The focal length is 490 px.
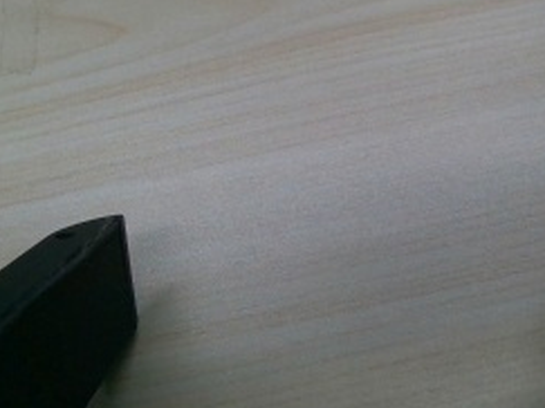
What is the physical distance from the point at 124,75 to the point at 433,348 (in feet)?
0.358

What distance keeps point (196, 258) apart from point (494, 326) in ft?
0.222

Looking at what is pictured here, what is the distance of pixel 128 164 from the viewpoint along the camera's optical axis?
128mm

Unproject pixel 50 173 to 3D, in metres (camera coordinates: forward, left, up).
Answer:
(0.129, 0.055, 0.008)

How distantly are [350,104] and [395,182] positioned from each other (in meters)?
0.026

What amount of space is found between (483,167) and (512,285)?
31 millimetres

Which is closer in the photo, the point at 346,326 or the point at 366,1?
the point at 346,326

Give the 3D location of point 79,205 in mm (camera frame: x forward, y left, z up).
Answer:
(124, 46, 0)

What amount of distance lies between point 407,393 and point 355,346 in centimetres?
1.4

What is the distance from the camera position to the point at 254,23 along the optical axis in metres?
0.147

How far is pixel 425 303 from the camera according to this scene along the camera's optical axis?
103 millimetres

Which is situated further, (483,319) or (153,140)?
(153,140)

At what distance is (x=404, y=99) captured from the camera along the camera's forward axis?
5.06 inches

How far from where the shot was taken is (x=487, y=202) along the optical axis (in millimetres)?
112

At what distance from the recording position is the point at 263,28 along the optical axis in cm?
14.6

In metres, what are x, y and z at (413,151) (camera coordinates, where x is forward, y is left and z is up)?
(0.121, -0.036, 0.013)

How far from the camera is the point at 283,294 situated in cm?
10.8

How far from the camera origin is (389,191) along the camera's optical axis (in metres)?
0.116

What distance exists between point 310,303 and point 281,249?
0.014 metres

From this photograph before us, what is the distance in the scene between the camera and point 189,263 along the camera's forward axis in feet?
0.373

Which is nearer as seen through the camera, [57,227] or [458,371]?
[458,371]
